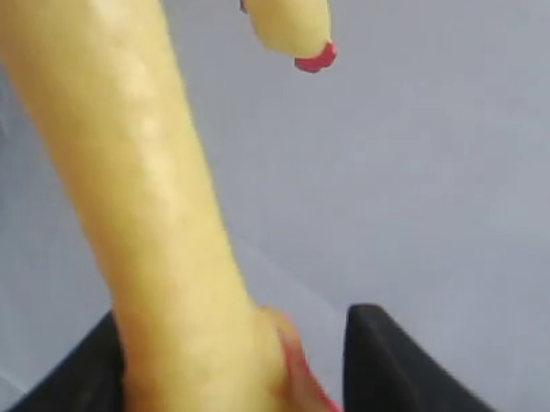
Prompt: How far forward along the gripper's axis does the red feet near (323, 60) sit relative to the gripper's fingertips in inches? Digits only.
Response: 9.6

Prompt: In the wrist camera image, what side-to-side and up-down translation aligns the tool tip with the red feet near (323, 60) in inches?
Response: right: 1.7; up: 0.3

